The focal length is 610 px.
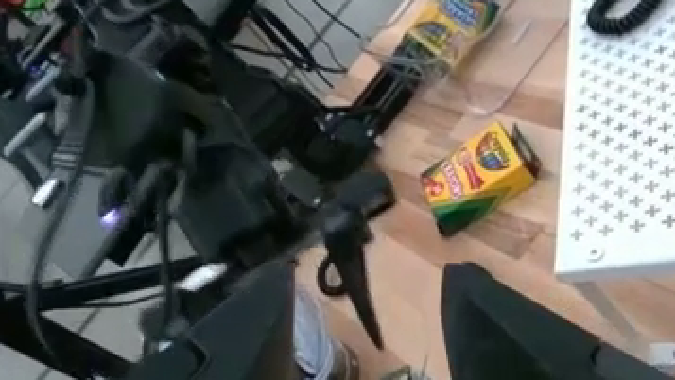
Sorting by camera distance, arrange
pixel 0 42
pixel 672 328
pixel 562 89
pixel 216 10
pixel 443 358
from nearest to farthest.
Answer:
pixel 672 328
pixel 443 358
pixel 562 89
pixel 216 10
pixel 0 42

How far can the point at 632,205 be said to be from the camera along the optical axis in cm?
34.4

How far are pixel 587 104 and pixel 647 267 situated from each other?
128mm

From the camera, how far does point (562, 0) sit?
70.9 centimetres

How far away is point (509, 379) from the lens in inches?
3.10

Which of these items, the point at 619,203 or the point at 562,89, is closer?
the point at 619,203

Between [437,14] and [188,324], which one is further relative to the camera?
[437,14]

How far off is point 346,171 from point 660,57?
1.425ft

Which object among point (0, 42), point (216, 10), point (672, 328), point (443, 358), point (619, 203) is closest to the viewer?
point (619, 203)

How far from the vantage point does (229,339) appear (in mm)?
74

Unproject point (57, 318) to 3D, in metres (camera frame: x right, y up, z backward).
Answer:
(-0.316, -0.145, -0.679)

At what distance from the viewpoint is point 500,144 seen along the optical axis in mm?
602

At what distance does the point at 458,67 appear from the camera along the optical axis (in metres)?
0.758

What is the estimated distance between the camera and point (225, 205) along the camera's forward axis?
0.374 m

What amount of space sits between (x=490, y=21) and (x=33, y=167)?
2730 millimetres

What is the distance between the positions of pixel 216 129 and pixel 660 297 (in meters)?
0.333

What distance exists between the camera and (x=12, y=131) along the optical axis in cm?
315.2

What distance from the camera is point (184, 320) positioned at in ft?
1.235

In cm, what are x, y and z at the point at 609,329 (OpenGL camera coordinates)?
(19.8, -10.2, -45.7)

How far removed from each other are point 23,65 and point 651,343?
376.2cm

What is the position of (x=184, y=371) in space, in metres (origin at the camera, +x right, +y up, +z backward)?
(-0.016, -0.019, -0.066)

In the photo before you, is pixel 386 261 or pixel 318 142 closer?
pixel 386 261
